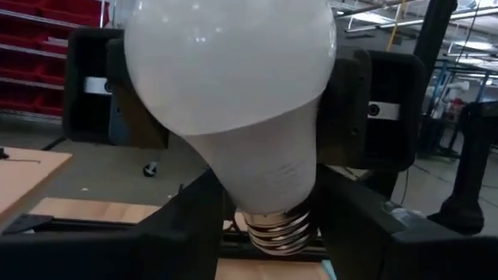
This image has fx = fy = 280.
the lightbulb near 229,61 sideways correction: Left by 1.3 cm
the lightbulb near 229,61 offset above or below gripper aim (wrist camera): Up by 4.8 cm
